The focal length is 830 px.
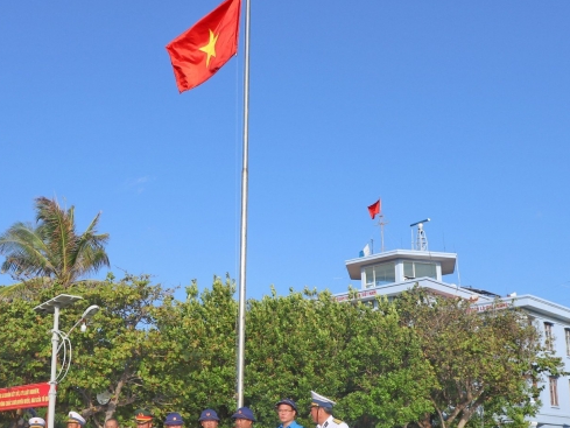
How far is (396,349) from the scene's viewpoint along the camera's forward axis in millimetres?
30188

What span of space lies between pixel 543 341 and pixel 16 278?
87.2 ft

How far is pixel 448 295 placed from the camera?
43.3 meters

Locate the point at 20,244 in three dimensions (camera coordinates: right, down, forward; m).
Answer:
(-10.59, 1.21, 32.66)

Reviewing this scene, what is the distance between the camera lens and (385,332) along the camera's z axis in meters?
29.9

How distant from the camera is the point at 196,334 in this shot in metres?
28.3

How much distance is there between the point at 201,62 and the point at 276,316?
15509mm

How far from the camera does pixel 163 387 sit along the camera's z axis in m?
28.8

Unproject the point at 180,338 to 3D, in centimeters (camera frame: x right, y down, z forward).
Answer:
(-368, 439, 2888)

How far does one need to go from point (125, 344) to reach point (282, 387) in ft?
18.9

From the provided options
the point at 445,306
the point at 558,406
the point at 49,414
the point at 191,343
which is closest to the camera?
the point at 49,414

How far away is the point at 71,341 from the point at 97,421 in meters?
5.50

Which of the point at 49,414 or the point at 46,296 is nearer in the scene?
the point at 49,414

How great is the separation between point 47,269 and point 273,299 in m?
9.33

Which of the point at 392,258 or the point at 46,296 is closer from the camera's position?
the point at 46,296

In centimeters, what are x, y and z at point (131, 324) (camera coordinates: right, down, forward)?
(-587, 423, 3126)

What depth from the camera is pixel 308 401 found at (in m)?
27.7

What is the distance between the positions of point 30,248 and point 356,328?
518 inches

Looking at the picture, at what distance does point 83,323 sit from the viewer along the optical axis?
25.4 metres

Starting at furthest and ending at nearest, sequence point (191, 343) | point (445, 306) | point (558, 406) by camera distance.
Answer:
point (558, 406) → point (445, 306) → point (191, 343)

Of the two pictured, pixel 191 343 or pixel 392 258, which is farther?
pixel 392 258

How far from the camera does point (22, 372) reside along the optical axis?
3051 cm

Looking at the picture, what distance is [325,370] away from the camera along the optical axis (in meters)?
28.3
